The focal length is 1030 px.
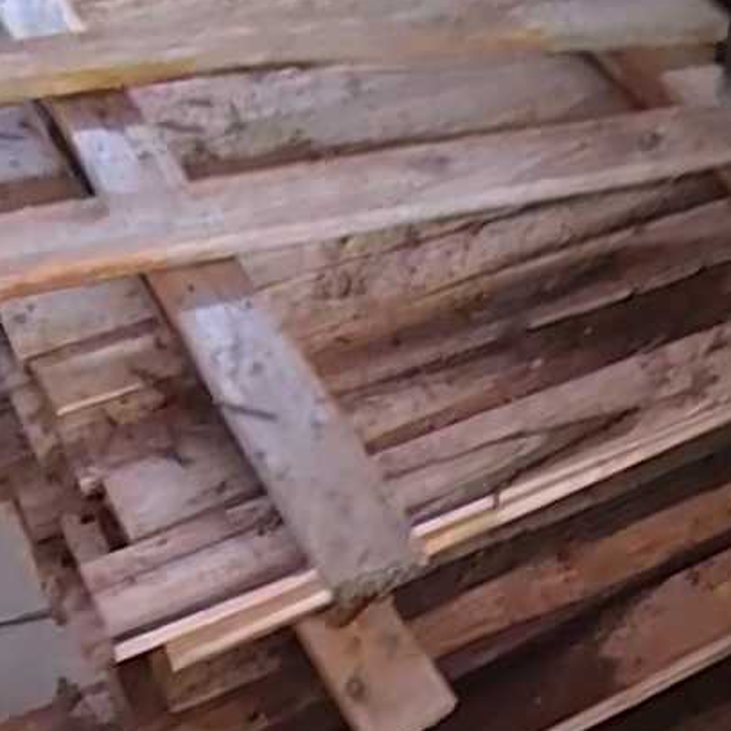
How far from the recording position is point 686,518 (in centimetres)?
52.2

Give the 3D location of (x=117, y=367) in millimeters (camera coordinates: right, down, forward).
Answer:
(-118, 2, 503)

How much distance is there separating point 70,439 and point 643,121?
35.2 cm

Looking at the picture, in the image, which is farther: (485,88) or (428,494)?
(485,88)

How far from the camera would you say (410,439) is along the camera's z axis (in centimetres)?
47.6

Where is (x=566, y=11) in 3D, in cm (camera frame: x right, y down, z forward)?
(12.2, -21.0, 63.9)

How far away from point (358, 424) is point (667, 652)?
0.181 metres

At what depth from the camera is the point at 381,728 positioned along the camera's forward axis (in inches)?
16.19

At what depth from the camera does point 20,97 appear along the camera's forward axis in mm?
595

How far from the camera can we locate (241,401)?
0.452 metres

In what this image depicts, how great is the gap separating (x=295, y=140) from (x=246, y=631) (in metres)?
0.307

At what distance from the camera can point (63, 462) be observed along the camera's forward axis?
1.567 ft

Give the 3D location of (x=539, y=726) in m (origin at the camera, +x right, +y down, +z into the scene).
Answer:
(0.078, 0.162, 0.441)

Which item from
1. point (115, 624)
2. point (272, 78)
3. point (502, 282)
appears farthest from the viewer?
point (272, 78)

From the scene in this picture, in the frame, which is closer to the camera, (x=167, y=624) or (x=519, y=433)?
(x=167, y=624)

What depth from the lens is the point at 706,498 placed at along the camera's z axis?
0.530 meters

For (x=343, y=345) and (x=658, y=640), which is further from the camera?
(x=343, y=345)

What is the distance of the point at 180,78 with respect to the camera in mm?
600

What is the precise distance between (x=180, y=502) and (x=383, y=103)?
323 mm

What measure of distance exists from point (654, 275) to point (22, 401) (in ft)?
1.095

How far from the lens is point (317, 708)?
0.444 meters

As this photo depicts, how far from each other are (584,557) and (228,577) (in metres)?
0.184

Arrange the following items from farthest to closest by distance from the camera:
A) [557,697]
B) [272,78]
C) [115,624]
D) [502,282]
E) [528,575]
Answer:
1. [272,78]
2. [502,282]
3. [528,575]
4. [557,697]
5. [115,624]
